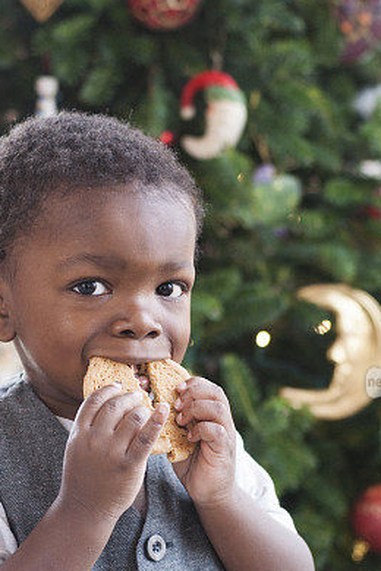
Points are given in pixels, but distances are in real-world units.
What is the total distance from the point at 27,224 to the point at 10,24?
92cm

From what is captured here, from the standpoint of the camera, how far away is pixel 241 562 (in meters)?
0.83

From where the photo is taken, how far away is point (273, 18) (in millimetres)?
1621

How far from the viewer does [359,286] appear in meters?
1.66

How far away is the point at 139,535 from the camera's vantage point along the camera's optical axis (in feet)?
2.63

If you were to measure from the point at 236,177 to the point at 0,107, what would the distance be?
427mm

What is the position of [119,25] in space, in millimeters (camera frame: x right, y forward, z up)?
(-103, 1599, 376)

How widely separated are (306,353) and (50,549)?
1003 mm

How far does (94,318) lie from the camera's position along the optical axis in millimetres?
760

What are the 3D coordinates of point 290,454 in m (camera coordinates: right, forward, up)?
(0.14, 1.47, -0.23)

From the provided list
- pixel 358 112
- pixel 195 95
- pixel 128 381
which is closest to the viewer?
pixel 128 381

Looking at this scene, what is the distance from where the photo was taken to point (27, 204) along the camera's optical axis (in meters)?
0.80

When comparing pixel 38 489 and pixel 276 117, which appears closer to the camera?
pixel 38 489

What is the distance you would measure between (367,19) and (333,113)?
0.58 feet

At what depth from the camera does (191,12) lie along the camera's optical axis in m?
1.54

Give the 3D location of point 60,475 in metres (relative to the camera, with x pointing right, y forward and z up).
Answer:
(-0.10, 0.81, -0.14)

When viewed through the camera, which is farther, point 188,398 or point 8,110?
point 8,110

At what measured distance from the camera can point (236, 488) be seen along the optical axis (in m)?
0.82

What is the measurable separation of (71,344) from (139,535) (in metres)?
0.16

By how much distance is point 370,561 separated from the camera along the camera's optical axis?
172 centimetres

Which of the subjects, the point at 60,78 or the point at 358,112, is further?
the point at 358,112

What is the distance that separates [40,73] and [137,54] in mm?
171

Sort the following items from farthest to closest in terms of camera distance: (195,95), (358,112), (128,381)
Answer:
(358,112), (195,95), (128,381)
